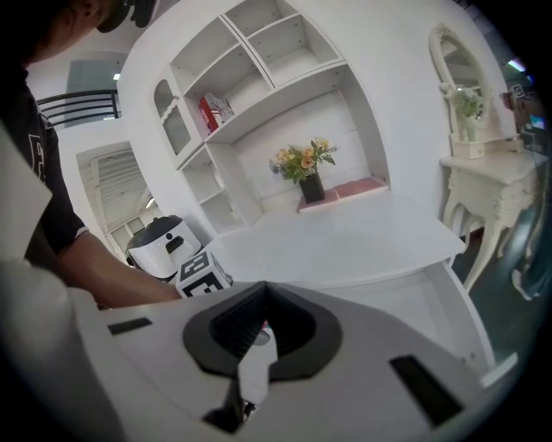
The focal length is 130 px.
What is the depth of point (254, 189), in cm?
85.6
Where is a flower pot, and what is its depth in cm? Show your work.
Position in the image: (310, 186)
Opposite edges: (302, 192), (322, 185)
Span in pixels = sqrt((322 - 302)^2 + (192 - 185)^2) = 21 px
Physical span: about 9.9 cm
Distance from the camera = focal length * physical span / span in pixels = 130 * 9.9 / 21 = 61.3 cm
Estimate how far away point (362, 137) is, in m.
0.49
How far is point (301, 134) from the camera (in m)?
0.62
